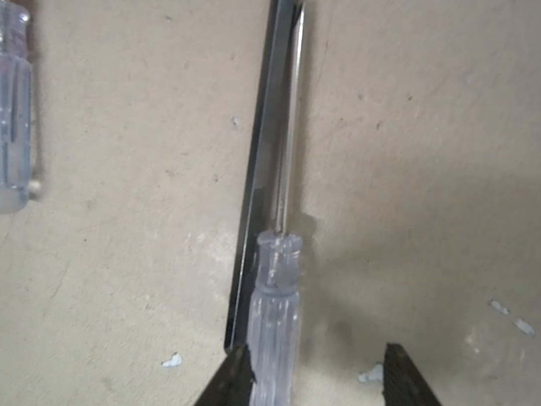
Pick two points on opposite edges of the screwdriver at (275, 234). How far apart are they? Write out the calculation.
Physical span ≈ 1.4 cm
Edges: (260, 233), (300, 237)
Span in the image = √((300 − 260)² + (237 − 233)²) = 40 px
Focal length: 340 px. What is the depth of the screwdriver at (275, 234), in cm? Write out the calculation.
Depth = focal length × physical span / span in the image = 340 × 1.4 / 40 = 11.9 cm
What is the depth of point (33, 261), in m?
0.15
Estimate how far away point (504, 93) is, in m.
0.10
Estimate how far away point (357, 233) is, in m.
0.12
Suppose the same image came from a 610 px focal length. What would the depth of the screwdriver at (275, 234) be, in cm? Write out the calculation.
Depth = focal length × physical span / span in the image = 610 × 1.4 / 40 = 21.4 cm
